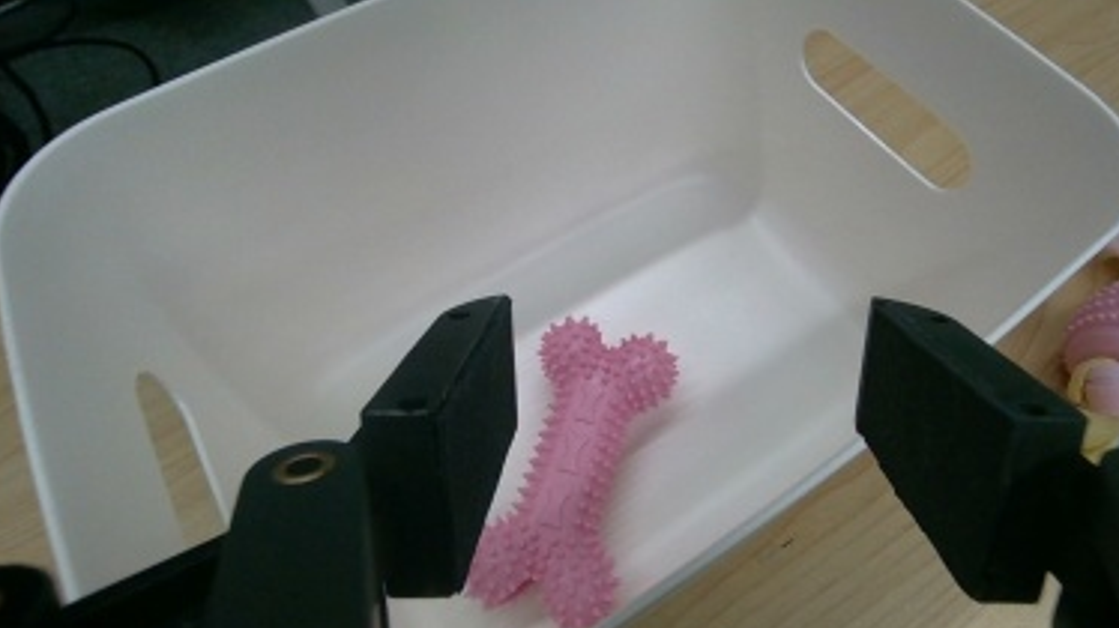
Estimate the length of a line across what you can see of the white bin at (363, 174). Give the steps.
Physical span ≈ 26.1 cm
Edges: (42, 508), (1068, 76)
Apparent span = sqrt((1068 - 42)^2 + (508 - 76)^2) = 1113 px
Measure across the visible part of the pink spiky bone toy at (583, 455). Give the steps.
Physical span ≈ 9.7 cm
Edges: (541, 590), (619, 342)
Apparent span = sqrt((619 - 541)^2 + (590 - 342)^2) = 260 px
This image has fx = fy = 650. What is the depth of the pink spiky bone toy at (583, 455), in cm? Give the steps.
Depth = focal length * physical span / apparent span = 650 * 9.7 / 260 = 24.2 cm
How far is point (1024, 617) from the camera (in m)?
0.248
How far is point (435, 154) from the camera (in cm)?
24.4
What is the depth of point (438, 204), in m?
0.263
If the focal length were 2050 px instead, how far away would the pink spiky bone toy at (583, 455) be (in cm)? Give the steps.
Depth = focal length * physical span / apparent span = 2050 * 9.7 / 260 = 76.5 cm
